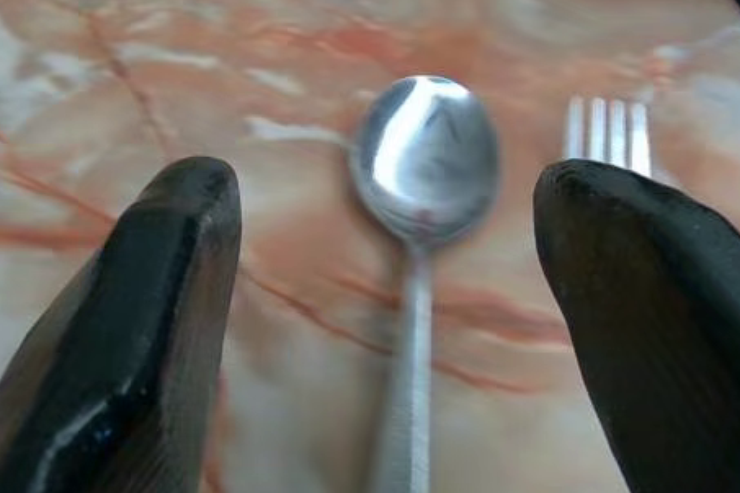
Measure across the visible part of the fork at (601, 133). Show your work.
True size ≈ 2.6 cm
Edges: (566, 129), (649, 140)
Apparent size = sqrt((649 - 566)^2 + (140 - 129)^2) = 84 px
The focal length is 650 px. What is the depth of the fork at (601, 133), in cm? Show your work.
Distance from the camera = focal length * true size / apparent size = 650 * 2.6 / 84 = 20.1 cm
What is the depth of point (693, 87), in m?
0.230
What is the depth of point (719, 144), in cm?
20.1
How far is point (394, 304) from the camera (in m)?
0.146
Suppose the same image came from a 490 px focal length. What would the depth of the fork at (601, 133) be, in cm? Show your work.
Distance from the camera = focal length * true size / apparent size = 490 * 2.6 / 84 = 15.2 cm
